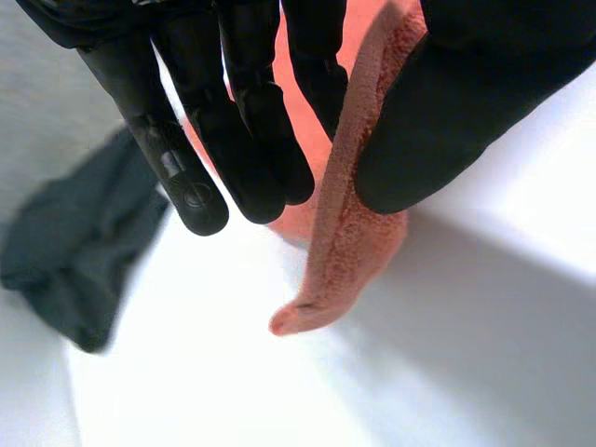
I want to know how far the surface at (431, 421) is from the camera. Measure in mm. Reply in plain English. About 204 millimeters from the camera.
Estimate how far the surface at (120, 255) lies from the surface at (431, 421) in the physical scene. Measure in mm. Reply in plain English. Just about 360 millimeters.
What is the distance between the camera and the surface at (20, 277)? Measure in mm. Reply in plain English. I'd say 487 millimeters.
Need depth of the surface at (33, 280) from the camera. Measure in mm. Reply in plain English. About 496 millimeters from the camera.
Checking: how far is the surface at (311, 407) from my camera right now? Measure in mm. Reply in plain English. Its depth is about 249 millimeters.
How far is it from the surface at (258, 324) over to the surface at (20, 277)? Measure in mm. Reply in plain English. Roughly 394 millimeters in a straight line.
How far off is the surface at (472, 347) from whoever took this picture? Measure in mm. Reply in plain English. Its depth is about 202 millimeters.
